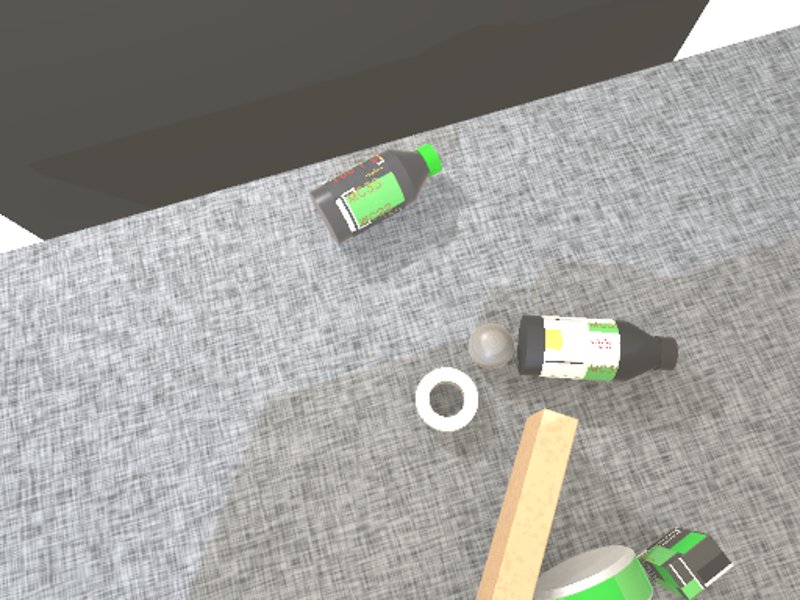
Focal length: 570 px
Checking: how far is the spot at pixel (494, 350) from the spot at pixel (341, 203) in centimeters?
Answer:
19.0 centimetres.
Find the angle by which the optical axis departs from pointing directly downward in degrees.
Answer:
17°.
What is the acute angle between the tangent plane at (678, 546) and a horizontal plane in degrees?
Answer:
90°.
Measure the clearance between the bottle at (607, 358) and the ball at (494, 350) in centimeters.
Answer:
0.6 centimetres.
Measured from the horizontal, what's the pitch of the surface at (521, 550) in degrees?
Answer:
0°.
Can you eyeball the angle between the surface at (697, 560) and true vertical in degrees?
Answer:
90°.
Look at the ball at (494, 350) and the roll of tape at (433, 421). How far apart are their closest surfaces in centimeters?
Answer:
1.4 centimetres.
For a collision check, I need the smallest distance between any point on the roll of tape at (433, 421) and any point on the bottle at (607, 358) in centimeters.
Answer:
4.1 centimetres.
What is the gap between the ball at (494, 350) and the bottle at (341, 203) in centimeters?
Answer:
13.6 centimetres.
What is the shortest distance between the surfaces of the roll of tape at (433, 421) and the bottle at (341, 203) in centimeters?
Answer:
14.8 centimetres.
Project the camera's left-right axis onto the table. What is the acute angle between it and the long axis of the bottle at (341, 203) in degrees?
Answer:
31°.
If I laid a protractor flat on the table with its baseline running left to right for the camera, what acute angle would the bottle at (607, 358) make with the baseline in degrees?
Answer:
4°.
